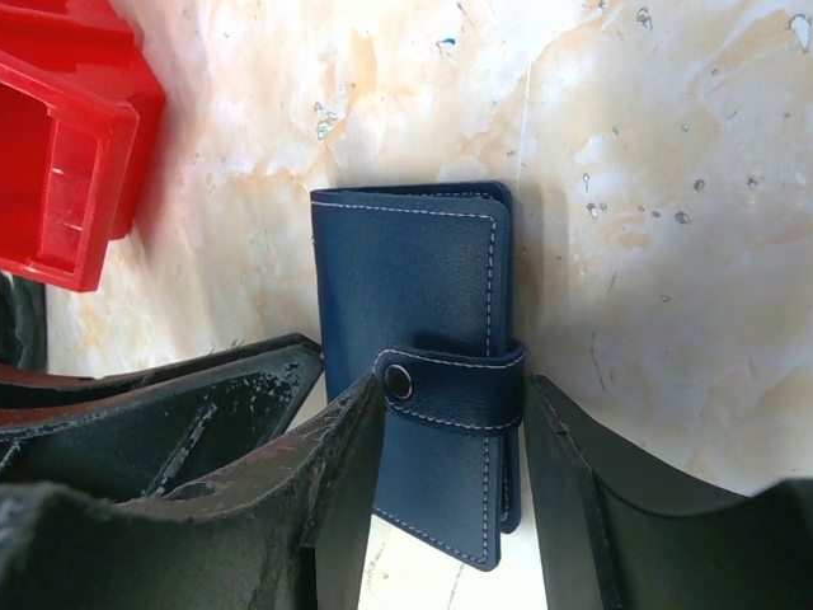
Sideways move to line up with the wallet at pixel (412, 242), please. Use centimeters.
Just about 1.2 cm left.

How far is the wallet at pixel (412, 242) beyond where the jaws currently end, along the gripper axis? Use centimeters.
Around 2.8 cm forward.

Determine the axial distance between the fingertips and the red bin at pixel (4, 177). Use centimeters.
Estimated 15.4 cm.

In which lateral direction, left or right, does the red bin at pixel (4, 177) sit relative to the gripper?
Left!

